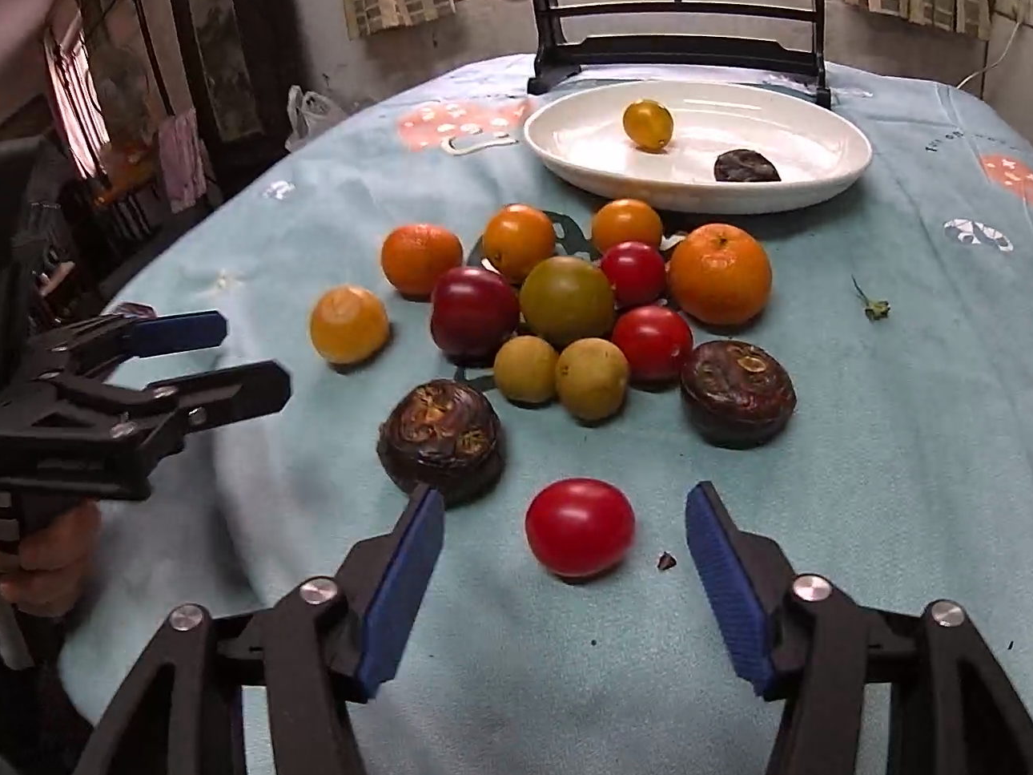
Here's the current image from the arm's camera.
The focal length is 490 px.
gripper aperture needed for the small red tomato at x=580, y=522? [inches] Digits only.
1.2
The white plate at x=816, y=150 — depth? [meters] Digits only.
0.322
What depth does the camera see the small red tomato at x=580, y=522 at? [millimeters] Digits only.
127
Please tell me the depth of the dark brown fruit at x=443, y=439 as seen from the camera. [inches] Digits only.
6.1
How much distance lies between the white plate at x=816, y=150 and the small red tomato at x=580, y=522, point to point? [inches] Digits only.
13.6
